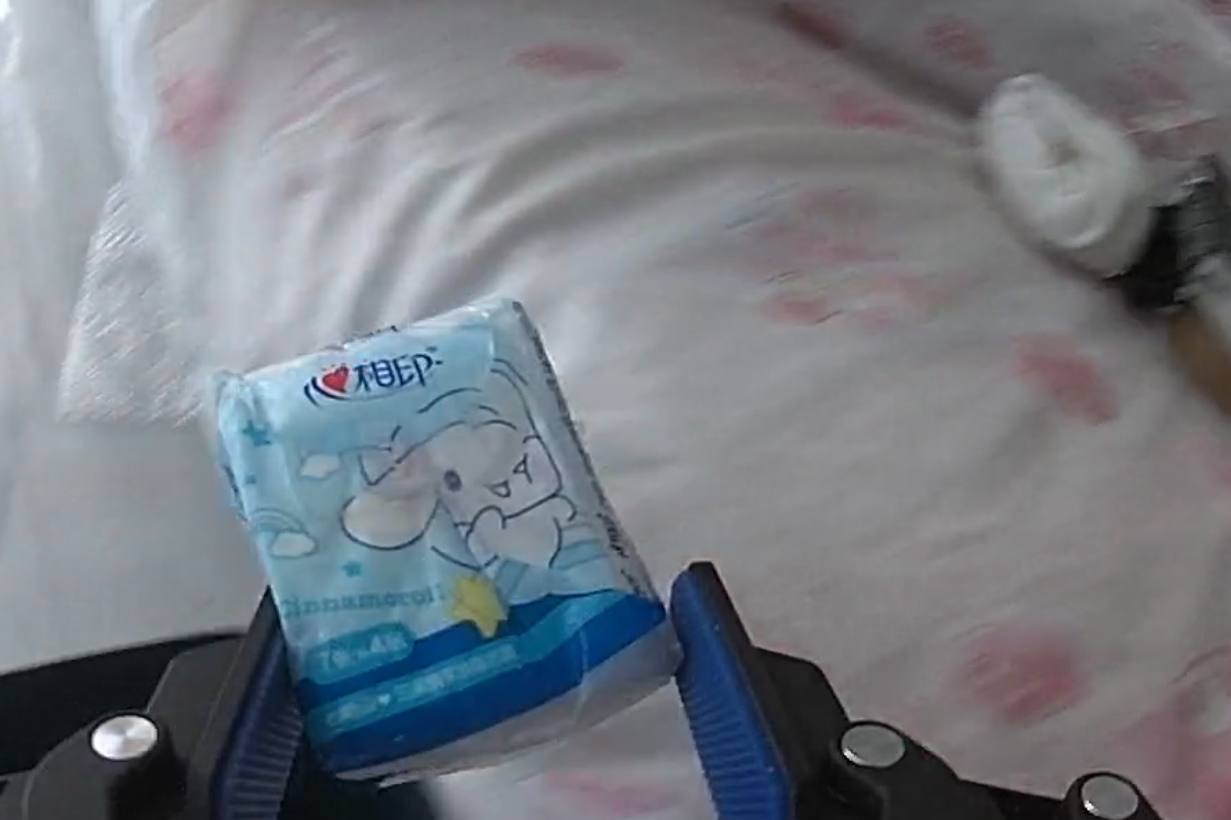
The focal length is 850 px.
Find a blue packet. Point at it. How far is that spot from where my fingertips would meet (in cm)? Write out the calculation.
Where the fingertips would meet: pixel (493, 585), depth ≈ 13.1 cm
Blue packet: pixel (459, 584), depth ≈ 10.4 cm
Ahead = object depth - fingertip depth = 10.4 - 13.1 = -2.7 cm
Right of the fingertips ≈ -0.4 cm
Down from the fingertips ≈ -0.7 cm
Total distance = √(ahead² + right² + down²) = √((-2.7)² + (-0.4)² + (-0.7)²) = 2.8 cm
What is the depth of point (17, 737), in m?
0.24
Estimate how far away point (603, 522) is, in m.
0.12
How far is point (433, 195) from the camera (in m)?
0.21
